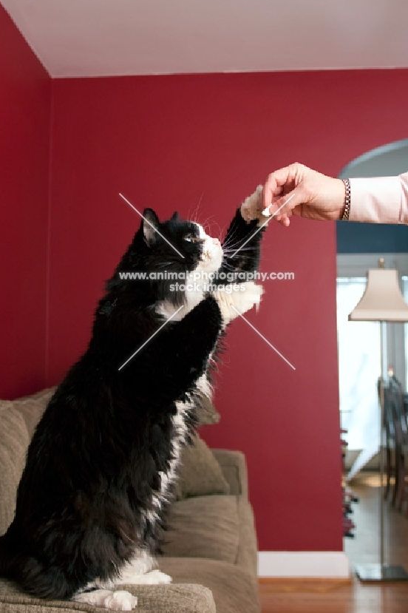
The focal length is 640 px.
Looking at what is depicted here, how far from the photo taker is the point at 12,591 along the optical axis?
115 cm

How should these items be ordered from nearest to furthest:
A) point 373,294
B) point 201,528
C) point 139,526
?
point 139,526 → point 201,528 → point 373,294

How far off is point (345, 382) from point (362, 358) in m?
0.30

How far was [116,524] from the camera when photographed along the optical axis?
1206 millimetres

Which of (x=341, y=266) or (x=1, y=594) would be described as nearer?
(x=1, y=594)

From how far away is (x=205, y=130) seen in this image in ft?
12.5

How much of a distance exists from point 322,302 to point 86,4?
2.02 m

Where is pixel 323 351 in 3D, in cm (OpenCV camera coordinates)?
(69, 26, 373)

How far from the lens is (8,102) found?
9.96ft

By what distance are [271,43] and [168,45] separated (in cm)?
55

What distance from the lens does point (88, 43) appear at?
11.0 feet

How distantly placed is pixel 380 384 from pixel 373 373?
2.50 meters

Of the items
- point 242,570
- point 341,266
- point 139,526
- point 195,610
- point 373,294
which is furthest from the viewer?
point 341,266

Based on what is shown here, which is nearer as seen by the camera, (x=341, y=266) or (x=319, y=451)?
(x=319, y=451)

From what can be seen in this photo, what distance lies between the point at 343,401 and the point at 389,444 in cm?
104

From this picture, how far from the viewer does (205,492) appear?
3.02m

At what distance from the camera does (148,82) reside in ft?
12.5

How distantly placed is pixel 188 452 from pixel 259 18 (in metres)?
2.11

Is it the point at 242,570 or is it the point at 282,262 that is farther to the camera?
the point at 282,262

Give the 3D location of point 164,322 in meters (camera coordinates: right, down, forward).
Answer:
(-0.08, 0.03, 1.29)

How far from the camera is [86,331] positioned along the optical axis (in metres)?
3.79

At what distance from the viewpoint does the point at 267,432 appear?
375cm

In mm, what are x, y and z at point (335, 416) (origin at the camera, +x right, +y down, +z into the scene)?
(759, 636, 3734)
